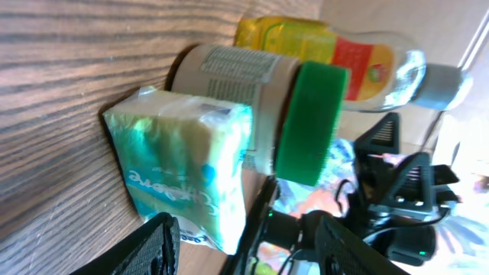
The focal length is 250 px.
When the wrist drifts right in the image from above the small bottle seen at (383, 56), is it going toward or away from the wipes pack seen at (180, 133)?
away from

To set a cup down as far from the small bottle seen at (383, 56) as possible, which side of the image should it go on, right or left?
left

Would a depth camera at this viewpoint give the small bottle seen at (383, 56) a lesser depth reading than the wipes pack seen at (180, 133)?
no

